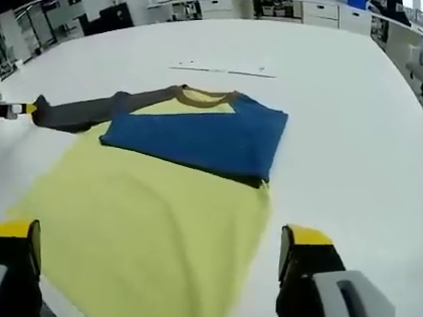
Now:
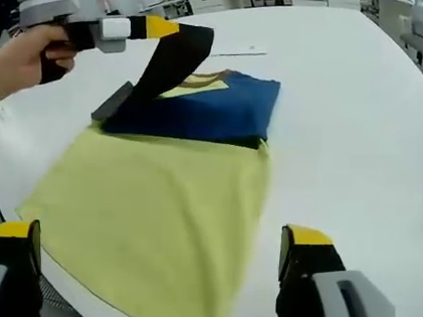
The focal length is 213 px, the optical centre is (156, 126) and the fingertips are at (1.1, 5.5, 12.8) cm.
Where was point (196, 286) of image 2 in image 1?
out of view
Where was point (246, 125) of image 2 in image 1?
[250, 161]
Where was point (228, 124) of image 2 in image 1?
[231, 156]
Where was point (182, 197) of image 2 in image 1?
[177, 229]
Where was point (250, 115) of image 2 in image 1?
[255, 150]
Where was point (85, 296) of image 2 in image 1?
[74, 314]
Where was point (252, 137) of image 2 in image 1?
[254, 177]
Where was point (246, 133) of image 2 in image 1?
[249, 171]
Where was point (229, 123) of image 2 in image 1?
[232, 155]
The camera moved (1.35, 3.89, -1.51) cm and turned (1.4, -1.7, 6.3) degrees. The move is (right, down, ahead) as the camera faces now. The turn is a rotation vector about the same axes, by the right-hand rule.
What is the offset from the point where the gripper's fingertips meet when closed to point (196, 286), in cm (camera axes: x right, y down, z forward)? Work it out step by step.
Match in image 1: out of view, so can't triangulate
Depth by eye: about 14.8 cm
Right of the camera: about 3.6 cm
Down from the camera: about 14.2 cm
From the fingertips = (right, down, depth) - fingertips = (3.6, 14.2, 14.8) - (1.1, 5.5, 12.8) = (2.5, 8.7, 2.0) cm
Between the fingers? no
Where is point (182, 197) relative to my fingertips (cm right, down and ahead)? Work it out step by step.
Match in image 1: (177, 229)
Lens distortion: too large to triangulate
Depth by eye: about 23.1 cm
Right of the camera: about 2.9 cm
Down from the camera: about 8.1 cm
From the fingertips = (right, down, depth) - fingertips = (2.9, 8.1, 23.1) - (1.1, 5.5, 12.8) = (1.8, 2.6, 10.3) cm
Between the fingers? no
